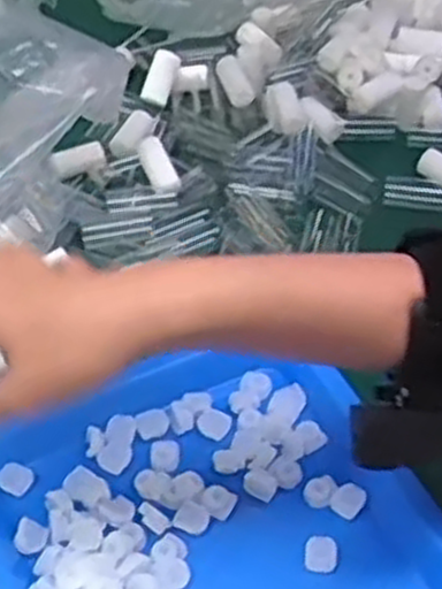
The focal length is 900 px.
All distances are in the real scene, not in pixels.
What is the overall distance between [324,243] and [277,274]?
0.31 metres

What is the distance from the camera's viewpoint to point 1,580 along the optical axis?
45.3 centimetres

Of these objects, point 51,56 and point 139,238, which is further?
point 139,238

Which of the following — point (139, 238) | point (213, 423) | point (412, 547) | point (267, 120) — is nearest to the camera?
point (412, 547)

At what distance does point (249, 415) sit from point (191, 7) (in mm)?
481

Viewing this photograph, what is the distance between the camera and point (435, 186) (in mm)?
679

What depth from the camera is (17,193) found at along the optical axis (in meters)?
0.61

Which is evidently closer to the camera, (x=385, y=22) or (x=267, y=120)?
(x=267, y=120)

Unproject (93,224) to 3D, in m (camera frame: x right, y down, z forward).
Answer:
(-0.087, -0.047, 0.638)

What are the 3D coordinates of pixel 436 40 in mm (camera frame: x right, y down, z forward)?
(184, -214, 786)

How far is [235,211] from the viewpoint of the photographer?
667 millimetres

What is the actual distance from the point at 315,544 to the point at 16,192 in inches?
11.92

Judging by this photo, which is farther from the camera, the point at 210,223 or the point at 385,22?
the point at 385,22

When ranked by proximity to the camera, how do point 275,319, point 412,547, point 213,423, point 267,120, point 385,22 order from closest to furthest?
1. point 275,319
2. point 412,547
3. point 213,423
4. point 267,120
5. point 385,22

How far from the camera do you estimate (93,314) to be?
14.52 inches

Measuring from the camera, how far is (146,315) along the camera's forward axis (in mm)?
360

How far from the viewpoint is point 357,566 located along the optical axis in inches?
18.31

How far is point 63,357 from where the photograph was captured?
372mm

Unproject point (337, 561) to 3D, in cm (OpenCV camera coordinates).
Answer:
(6.2, 14.2, 46.5)

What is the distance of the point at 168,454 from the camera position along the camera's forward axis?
519 millimetres

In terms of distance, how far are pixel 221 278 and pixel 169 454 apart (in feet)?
0.62

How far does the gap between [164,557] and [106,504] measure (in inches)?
1.82

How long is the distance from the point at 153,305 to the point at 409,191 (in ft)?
1.20
